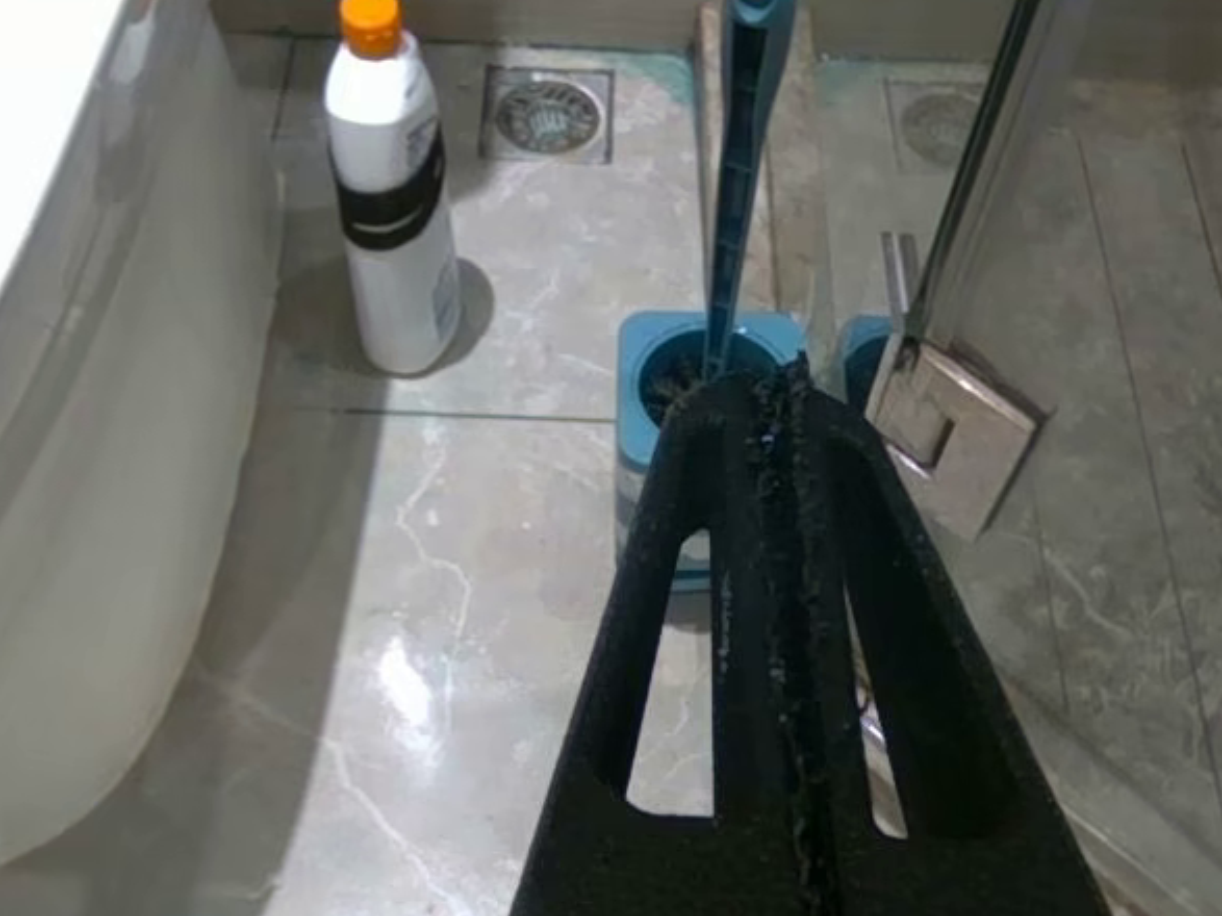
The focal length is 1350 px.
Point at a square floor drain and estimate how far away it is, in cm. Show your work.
Location: (548, 103)
Edge pixels: (484, 111), (609, 117)
Size in the image = √((609 - 484)² + (117 - 111)²) = 125 px
Physical size ≈ 8.6 cm
Depth = focal length × physical size / size in the image = 1350 × 8.6 / 125 = 92.9 cm
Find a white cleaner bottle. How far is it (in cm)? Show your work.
Location: (382, 103)
Edge pixels: (338, 185), (443, 172)
Size in the image = √((443 - 338)² + (185 - 172)²) = 106 px
Physical size ≈ 5.6 cm
Depth = focal length × physical size / size in the image = 1350 × 5.6 / 106 = 71.3 cm
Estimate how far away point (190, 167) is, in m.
0.688
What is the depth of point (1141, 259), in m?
0.402
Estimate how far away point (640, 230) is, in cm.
88.6
